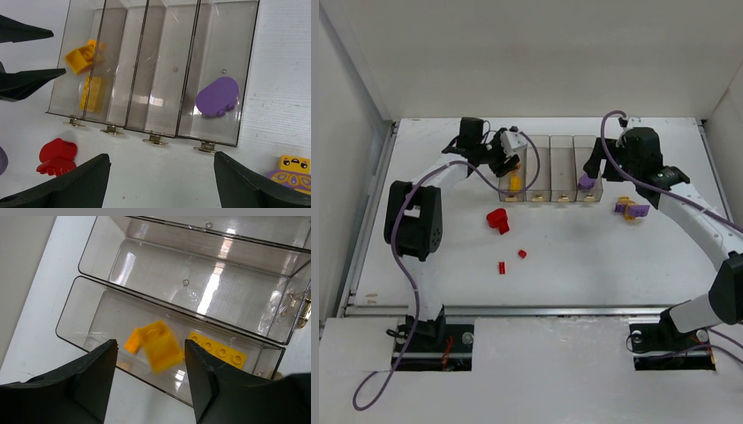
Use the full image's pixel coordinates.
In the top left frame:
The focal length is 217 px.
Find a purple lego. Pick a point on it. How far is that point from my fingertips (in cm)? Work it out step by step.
Where the fingertips would meet: at (161, 157), depth ~ 14.9 cm
Purple lego: at (217, 96), depth ~ 29.8 cm
Forward = object depth - fingertip depth = 29.8 - 14.9 = 14.9 cm
Right of the fingertips ~ 7.2 cm
Down from the fingertips ~ -6.4 cm
Distance = sqrt(forward**2 + right**2 + down**2) = sqrt(14.9**2 + 7.2**2 + (-6.4)**2) = 17.7 cm
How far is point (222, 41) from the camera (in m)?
0.336
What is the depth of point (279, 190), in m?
0.080
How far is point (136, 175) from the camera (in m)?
0.370
